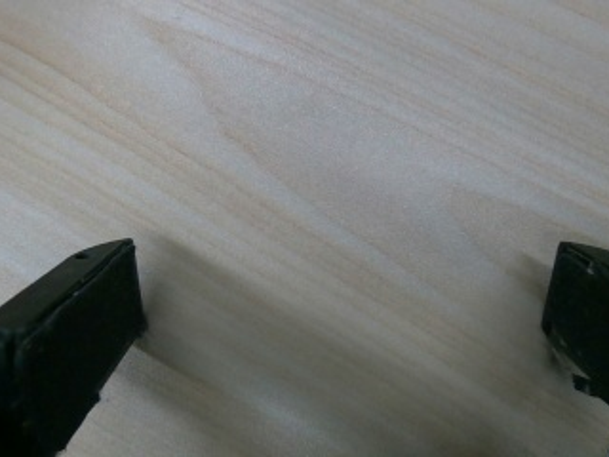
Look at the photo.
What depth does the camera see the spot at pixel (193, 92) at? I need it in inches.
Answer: 4.1 in.
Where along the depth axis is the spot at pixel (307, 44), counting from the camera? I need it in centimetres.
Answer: 10.5 cm.
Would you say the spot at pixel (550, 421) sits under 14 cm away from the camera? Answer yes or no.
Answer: Yes.
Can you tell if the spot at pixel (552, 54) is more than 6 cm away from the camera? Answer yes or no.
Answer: Yes.
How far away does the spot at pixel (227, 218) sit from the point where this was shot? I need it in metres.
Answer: 0.101 m.
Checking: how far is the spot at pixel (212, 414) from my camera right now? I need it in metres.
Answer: 0.096 m.
